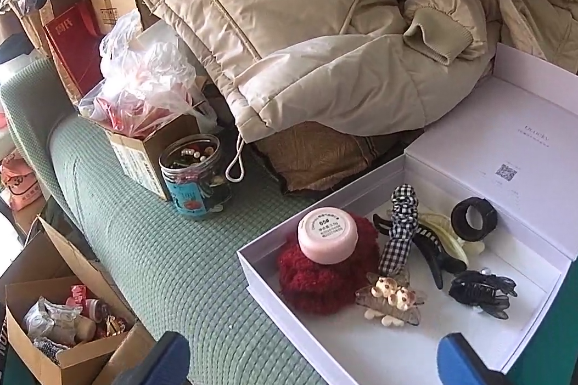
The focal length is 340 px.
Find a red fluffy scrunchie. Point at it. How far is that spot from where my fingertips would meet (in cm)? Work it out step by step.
Where the fingertips would meet: at (314, 324), depth: about 13.1 cm
Red fluffy scrunchie: at (312, 288), depth: about 27.7 cm
Forward = object depth - fingertip depth = 27.7 - 13.1 = 14.6 cm
Right of the fingertips: about -0.2 cm
Down from the fingertips: about 0.8 cm
Straight-line distance = sqrt(forward^2 + right^2 + down^2) = sqrt(14.6^2 + (-0.2)^2 + 0.8^2) = 14.6 cm
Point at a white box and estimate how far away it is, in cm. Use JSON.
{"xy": [537, 126], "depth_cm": 34.2}
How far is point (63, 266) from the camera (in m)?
0.610
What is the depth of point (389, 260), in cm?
31.0
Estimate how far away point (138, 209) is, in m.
0.427
